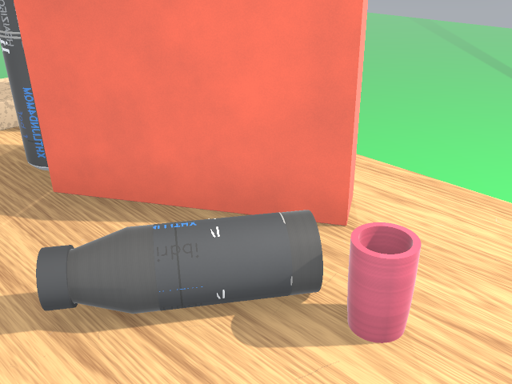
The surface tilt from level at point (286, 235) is 32 degrees.
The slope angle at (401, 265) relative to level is 90 degrees.
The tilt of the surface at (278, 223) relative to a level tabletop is 11 degrees.
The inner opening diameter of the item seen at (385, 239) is 1 in.
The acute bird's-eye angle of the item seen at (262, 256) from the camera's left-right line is 10 degrees.
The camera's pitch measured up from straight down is 63 degrees.
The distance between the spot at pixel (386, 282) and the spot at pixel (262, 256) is 2 in.
